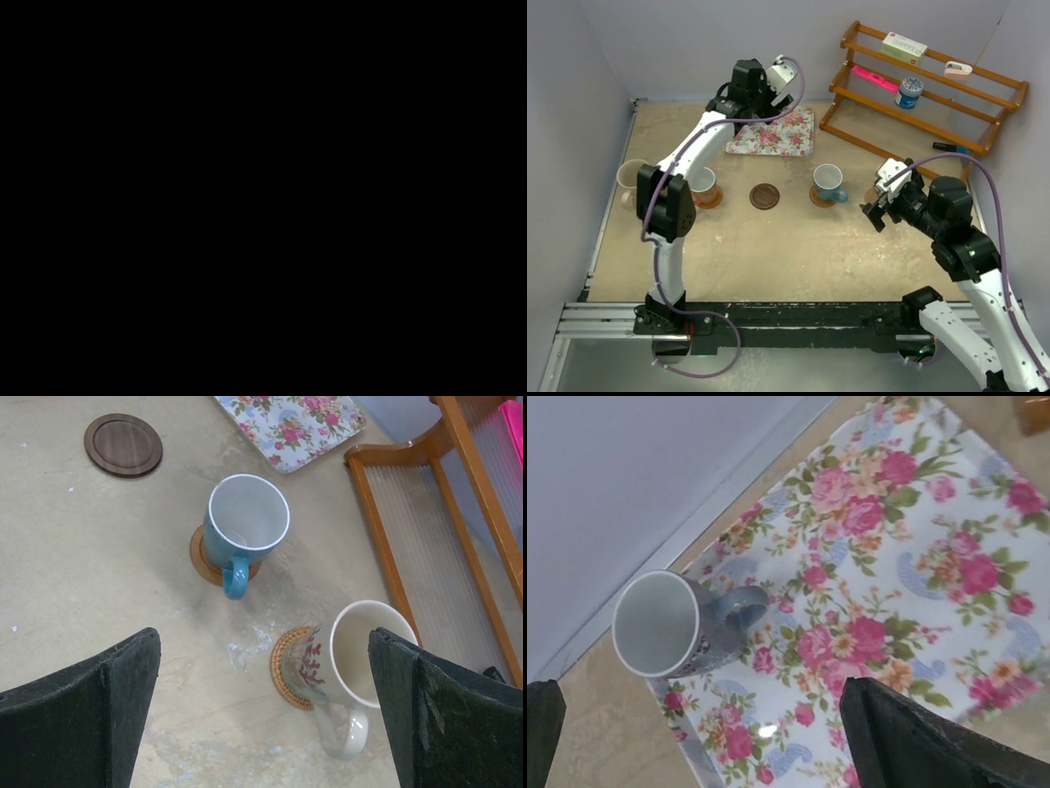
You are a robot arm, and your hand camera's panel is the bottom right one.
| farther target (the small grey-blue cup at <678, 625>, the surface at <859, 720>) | the small grey-blue cup at <678, 625> |
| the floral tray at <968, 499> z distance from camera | 0.334 meters |
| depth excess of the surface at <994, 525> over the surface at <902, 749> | 0.219 meters |
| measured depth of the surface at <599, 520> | 0.376 meters |
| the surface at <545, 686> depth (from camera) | 0.127 meters |
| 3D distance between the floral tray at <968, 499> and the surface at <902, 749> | 0.262 meters |
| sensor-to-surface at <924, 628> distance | 0.329 meters |
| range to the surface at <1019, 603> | 0.313 meters |
